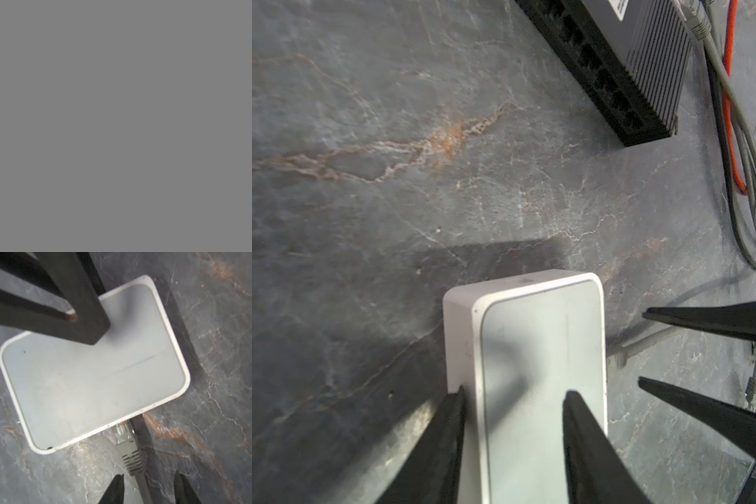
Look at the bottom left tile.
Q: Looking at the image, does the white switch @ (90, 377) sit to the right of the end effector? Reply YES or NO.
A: NO
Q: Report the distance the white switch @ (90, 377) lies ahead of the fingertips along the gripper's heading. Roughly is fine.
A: 1 in
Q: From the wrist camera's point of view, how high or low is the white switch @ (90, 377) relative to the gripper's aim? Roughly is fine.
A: up: 2 in
